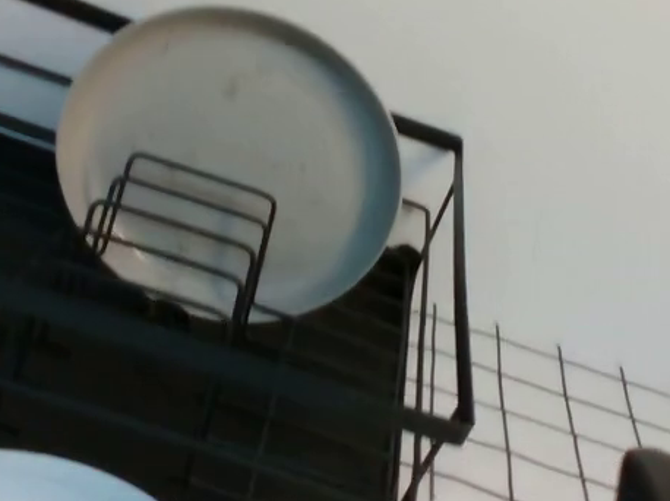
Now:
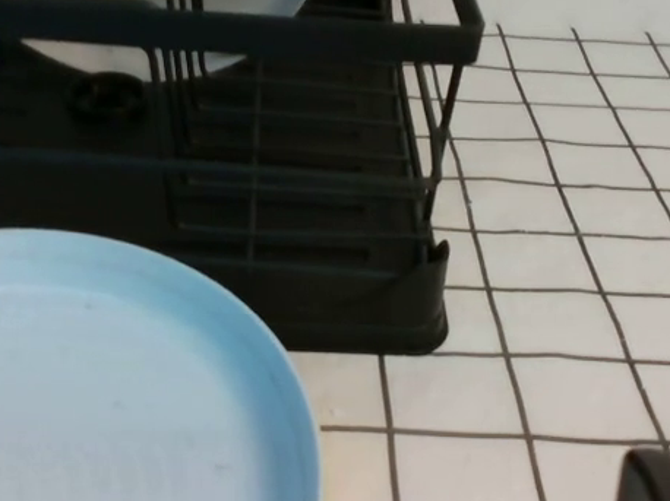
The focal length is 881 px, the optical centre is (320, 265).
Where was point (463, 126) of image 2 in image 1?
hidden
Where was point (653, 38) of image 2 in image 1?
[624, 374]
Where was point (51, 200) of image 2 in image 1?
[93, 421]
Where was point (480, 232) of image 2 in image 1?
out of view
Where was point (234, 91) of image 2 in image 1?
[264, 344]
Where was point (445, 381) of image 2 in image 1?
out of view
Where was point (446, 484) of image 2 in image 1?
out of view
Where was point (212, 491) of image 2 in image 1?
out of view
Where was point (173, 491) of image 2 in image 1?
out of view
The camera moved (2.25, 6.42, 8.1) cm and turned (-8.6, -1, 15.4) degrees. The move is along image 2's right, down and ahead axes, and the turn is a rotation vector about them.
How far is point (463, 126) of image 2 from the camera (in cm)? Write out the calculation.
Match in image 1: hidden, so can't triangulate
Estimated depth: about 47.7 cm
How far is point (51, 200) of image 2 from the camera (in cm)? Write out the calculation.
Match in image 1: (93, 421)
Lens distortion: small
With the camera's turn undone = (93, 421) rotated by (8.6, 1, -15.4) degrees = (144, 339)
Shift in y = 339 - 200 = 139 px
Pixels from centre = 339 - 265 = 74 px
Depth = (focal length * move down - pixels from centre * move ahead) / shift = (881 * 6.42 - 74 * 8.1) / 139 = (5656.02 - 599.4) / 139 = 5056.62 / 139 = 36.4 cm
